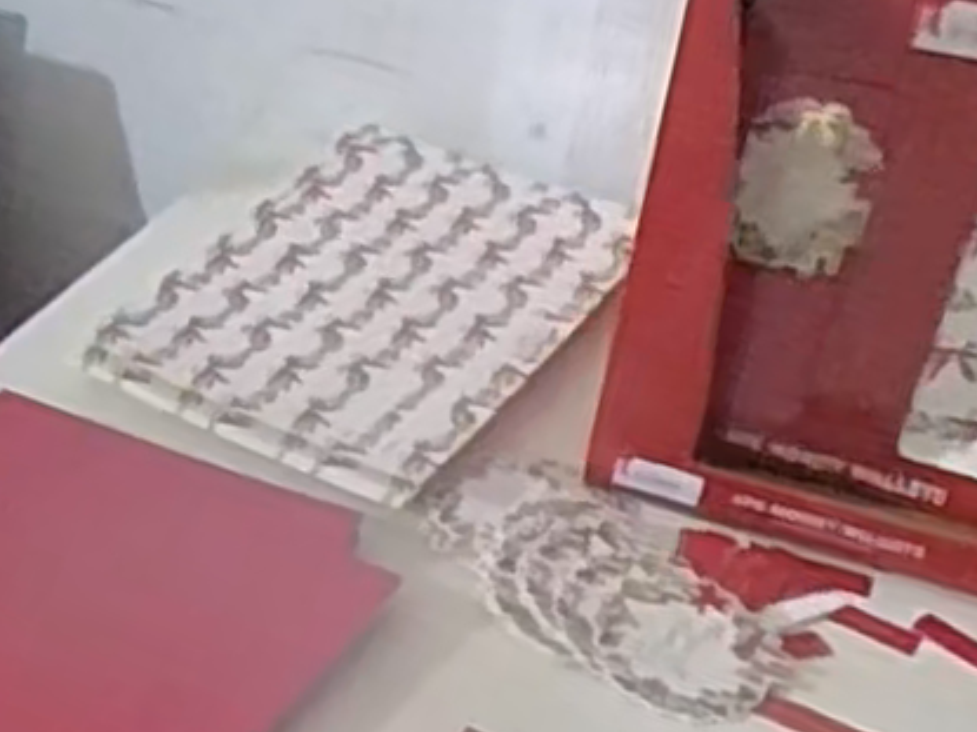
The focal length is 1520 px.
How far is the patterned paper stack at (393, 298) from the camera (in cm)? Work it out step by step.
Edge pixels: (86, 367), (631, 229)
Physical size ~ 27.7 cm
Size in the image = sqrt((631 - 86)**2 + (367 - 229)**2) = 562 px
Distance from the camera = focal length * physical size / size in the image = 1520 * 27.7 / 562 = 74.9 cm
